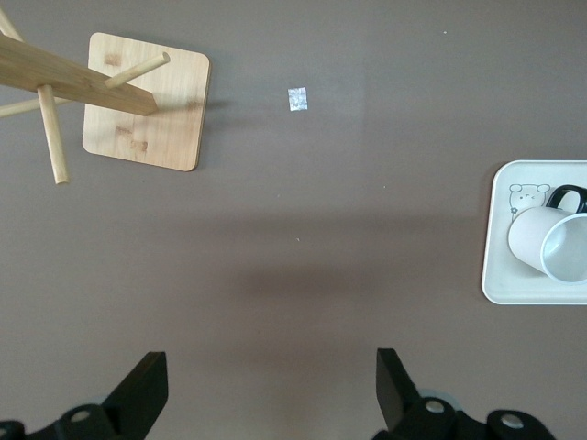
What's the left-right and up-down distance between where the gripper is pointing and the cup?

right: 32.6 cm, then up: 2.0 cm

